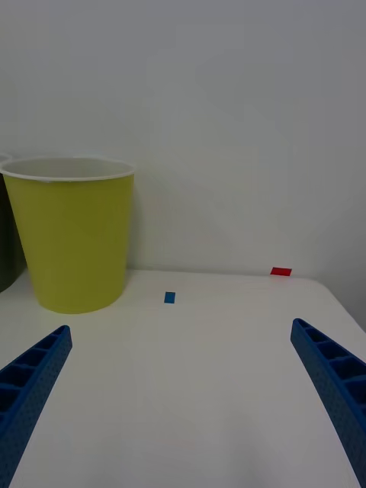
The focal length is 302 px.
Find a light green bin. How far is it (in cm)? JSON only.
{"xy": [75, 235], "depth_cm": 44.5}
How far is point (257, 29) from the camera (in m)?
0.447
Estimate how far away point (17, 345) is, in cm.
43.5
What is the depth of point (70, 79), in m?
0.517
